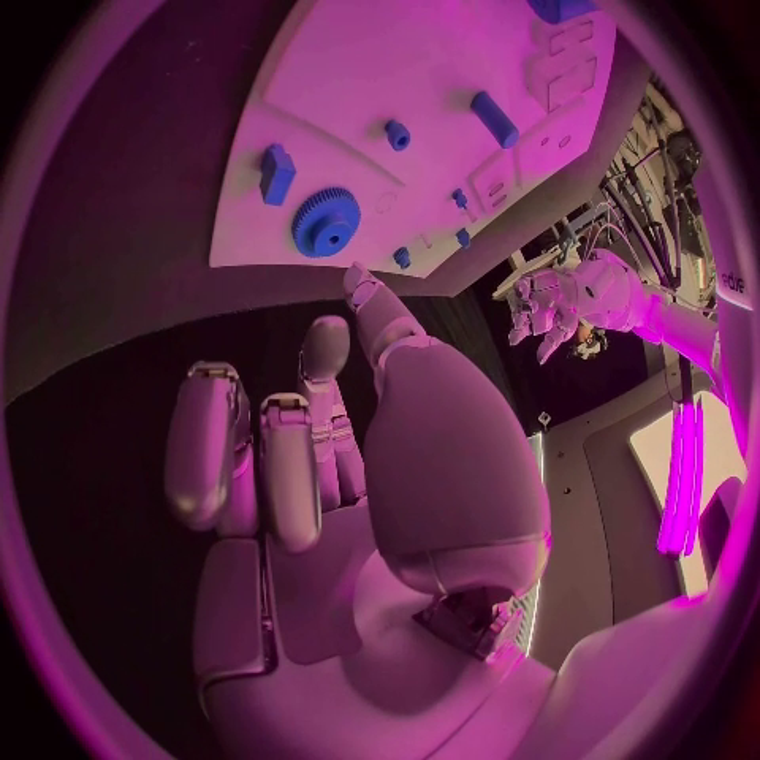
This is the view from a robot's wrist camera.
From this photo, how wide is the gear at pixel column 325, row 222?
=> 0.057 meters.
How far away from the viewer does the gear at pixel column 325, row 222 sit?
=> 0.144 meters.
